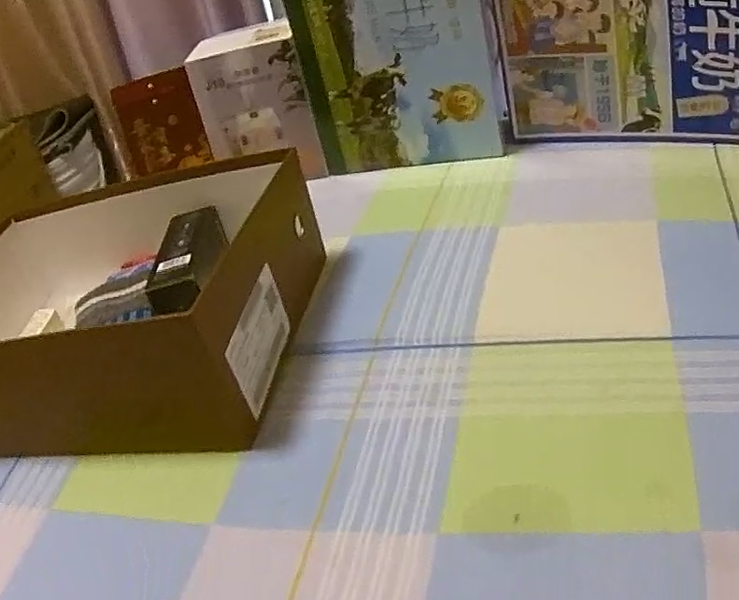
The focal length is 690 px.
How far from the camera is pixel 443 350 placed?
520 mm

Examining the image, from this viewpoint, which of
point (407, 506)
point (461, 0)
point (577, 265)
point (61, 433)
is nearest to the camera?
point (407, 506)

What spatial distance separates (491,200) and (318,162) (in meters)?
0.230

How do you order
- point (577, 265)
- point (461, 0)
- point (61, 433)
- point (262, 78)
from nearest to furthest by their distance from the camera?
point (61, 433) < point (577, 265) < point (461, 0) < point (262, 78)

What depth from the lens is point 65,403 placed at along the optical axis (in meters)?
0.478

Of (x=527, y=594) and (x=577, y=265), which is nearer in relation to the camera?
(x=527, y=594)

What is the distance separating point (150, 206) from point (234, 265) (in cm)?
23.6

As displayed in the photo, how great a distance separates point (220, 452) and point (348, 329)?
5.92 inches

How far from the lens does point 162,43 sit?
5.696 ft

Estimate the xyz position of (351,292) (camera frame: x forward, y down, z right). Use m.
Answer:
(0.612, -0.007, -0.015)

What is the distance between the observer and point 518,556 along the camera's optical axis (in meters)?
0.353

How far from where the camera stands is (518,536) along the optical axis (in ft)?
1.196

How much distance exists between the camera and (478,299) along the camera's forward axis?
56.1 centimetres

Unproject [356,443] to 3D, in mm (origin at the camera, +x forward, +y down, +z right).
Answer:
(457, 94, -9)

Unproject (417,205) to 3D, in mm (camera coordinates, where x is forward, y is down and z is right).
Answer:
(724, -99, 48)

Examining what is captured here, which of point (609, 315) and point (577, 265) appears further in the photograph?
point (577, 265)

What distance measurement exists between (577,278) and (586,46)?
314 millimetres

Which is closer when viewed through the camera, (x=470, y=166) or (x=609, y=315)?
(x=609, y=315)

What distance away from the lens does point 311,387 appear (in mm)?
517

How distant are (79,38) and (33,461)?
5.008 ft

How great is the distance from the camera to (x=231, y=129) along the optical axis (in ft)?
2.671

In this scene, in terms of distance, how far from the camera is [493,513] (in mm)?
383

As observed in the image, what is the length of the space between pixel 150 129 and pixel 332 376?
1.580 ft
